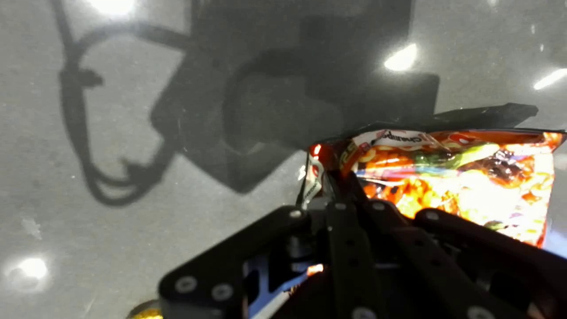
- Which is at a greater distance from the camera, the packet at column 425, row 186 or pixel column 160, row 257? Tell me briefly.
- Pixel column 160, row 257 lies farther out.
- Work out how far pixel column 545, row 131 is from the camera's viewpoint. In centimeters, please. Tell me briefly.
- Roughly 20.2 cm from the viewpoint.
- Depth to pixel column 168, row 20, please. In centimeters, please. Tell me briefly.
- It's about 16.5 cm away.
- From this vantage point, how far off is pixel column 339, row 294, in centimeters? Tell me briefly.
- Roughly 7.4 cm.
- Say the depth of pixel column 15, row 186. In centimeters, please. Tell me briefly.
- Roughly 19.0 cm from the viewpoint.
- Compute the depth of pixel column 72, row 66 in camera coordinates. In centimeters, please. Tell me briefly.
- It's 16.9 cm away.
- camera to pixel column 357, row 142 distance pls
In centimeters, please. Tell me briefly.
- 18.3 cm, roughly.
